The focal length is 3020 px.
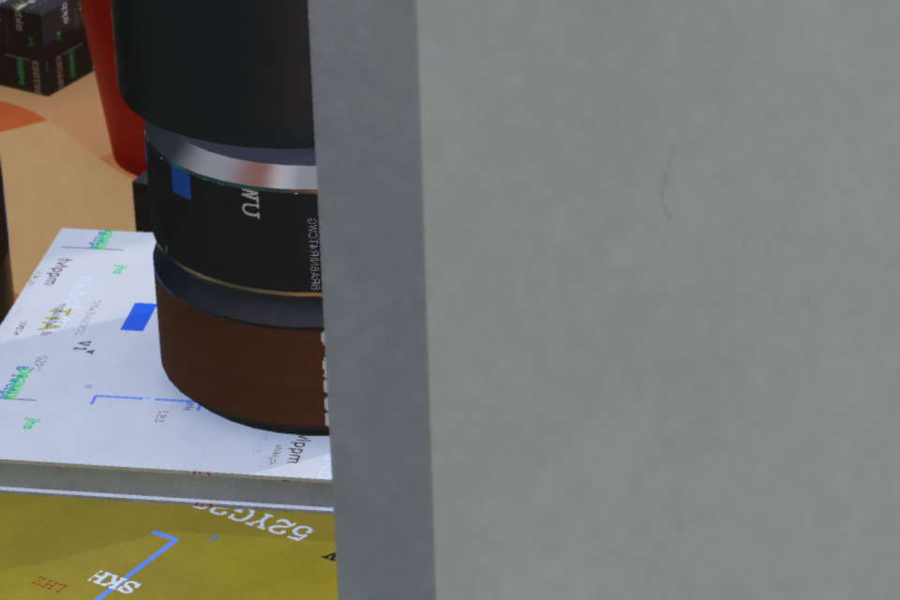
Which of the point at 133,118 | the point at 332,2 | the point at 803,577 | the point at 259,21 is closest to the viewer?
the point at 332,2

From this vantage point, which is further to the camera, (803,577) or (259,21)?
(259,21)

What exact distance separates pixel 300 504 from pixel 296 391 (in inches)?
1.04

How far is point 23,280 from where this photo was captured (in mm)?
889

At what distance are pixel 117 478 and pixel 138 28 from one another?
105mm

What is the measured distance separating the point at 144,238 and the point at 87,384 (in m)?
0.081

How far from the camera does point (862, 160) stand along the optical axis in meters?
0.379

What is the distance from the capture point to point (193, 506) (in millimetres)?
703

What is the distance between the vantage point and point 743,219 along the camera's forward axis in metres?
0.369

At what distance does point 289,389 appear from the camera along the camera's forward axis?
27.66 inches

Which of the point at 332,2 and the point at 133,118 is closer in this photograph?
the point at 332,2

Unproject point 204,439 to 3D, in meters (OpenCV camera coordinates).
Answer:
(-0.058, 0.033, 0.712)

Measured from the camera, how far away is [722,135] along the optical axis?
36.1 centimetres

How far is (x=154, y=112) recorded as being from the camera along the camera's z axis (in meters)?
0.700

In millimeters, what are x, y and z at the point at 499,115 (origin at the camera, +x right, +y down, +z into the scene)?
(5, -21, 336)

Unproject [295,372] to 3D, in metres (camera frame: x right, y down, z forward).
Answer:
(-0.036, 0.017, 0.700)

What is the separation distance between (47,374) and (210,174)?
86 mm

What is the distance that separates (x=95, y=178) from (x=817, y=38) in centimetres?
60.6

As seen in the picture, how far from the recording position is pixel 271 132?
0.687 m

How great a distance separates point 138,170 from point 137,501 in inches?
10.30

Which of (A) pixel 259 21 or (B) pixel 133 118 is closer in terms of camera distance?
(A) pixel 259 21

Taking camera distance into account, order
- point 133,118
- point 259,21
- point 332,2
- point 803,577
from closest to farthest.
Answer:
point 332,2 → point 803,577 → point 259,21 → point 133,118

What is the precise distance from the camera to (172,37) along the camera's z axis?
68.6 centimetres
